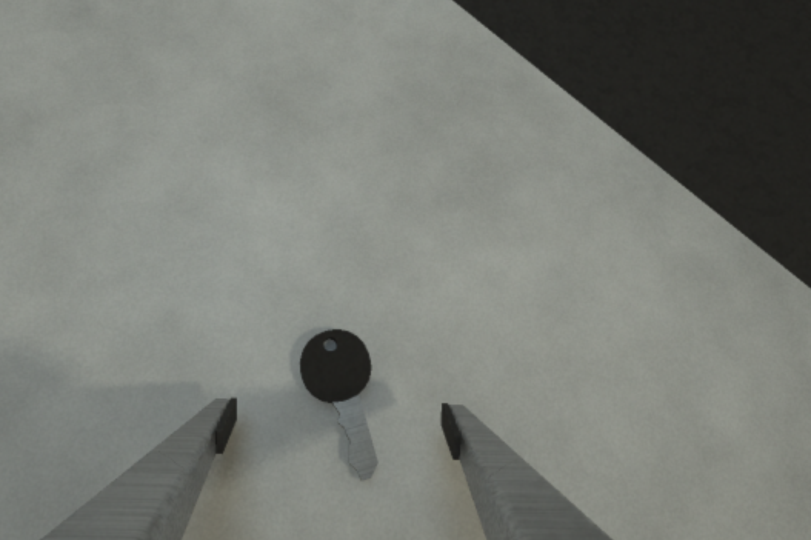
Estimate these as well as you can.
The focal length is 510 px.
Is the surface at (748, 42) to the gripper's left or to its right?
right

how far the key from gripper fingers
Roughly is fine.
around 1 centimetre

How far do I shift left or right to line up with the surface at (742, 485)? Roughly is fine.
12 centimetres right

Let me know the depth of the surface at (748, 42). Roughly is fine.
around 23 centimetres

How far does the arm still need to advance before the fingertips are even with the surface at (742, 485)? Roughly is fine.
around 1 centimetre

In the wrist camera's image, what's the vertical gap between the surface at (748, 42) and the gripper's pointing direction? Roughly is fine.
12 centimetres up

Find how much the surface at (742, 485) is above or below the end effector axis, per the wrist camera. Roughly is fine.
3 centimetres down

